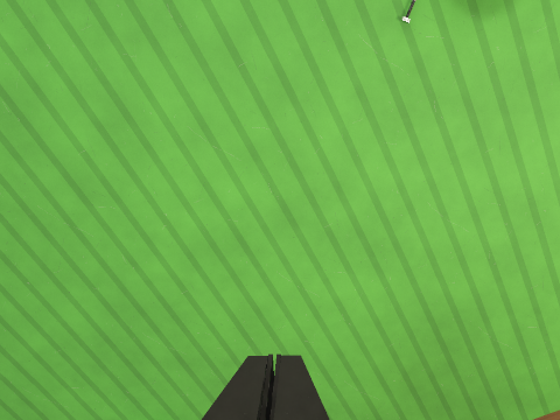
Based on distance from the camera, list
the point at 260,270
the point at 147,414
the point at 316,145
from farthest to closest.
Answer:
the point at 147,414
the point at 260,270
the point at 316,145

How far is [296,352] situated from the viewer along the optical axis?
43.1 cm

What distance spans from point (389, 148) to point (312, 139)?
0.233 ft

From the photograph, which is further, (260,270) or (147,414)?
(147,414)

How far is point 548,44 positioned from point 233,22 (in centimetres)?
26.3

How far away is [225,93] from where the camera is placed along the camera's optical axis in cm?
33.3

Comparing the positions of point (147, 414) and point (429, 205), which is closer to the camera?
point (429, 205)

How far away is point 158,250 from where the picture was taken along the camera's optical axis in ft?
1.284

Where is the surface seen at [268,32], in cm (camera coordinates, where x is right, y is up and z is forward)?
(-0.8, 14.5, 31.3)

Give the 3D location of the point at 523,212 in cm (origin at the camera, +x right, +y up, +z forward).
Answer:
(24.0, -0.3, 35.8)

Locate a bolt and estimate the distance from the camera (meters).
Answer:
(408, 12), 0.298 meters

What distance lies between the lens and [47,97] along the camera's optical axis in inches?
13.49

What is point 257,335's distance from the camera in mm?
425

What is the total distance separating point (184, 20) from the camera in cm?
31.4

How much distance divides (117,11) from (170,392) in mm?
398

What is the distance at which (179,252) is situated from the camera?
1.284ft

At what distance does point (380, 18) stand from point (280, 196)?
175mm

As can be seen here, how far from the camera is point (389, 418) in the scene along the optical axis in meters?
0.463
